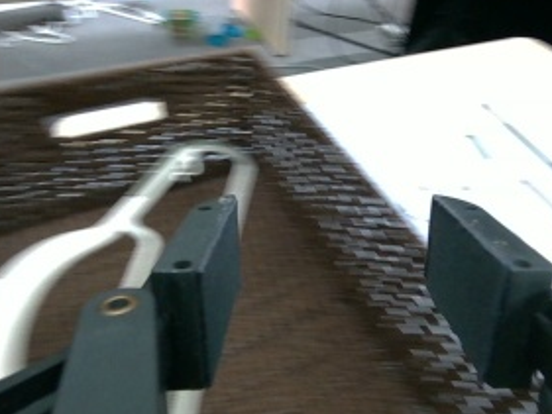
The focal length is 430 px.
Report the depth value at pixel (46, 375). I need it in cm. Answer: 6.6 cm
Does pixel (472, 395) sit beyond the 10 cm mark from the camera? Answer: yes
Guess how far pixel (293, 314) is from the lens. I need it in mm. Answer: 314 mm
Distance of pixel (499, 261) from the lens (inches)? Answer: 2.8 in
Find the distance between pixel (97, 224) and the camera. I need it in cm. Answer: 36.2 cm
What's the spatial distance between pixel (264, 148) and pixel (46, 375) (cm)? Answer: 32.5 cm
